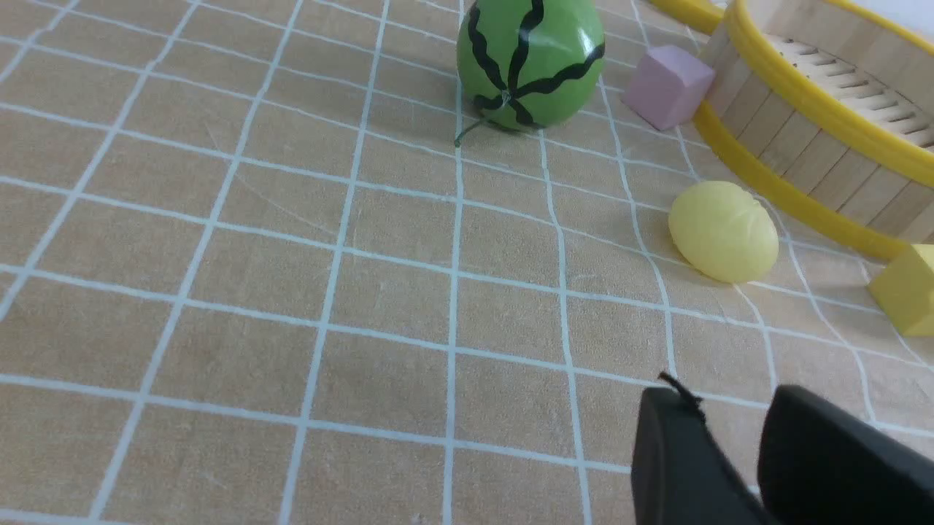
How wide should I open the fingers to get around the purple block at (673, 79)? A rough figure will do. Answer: Approx. 5 centimetres.
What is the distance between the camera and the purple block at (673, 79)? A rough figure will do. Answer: Approx. 39 centimetres.
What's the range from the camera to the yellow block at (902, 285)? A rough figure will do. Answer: Approx. 35 centimetres.
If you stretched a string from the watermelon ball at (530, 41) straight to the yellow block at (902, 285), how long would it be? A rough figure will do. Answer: Approx. 23 centimetres.
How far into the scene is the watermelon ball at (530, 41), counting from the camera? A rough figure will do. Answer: Approx. 30 centimetres.
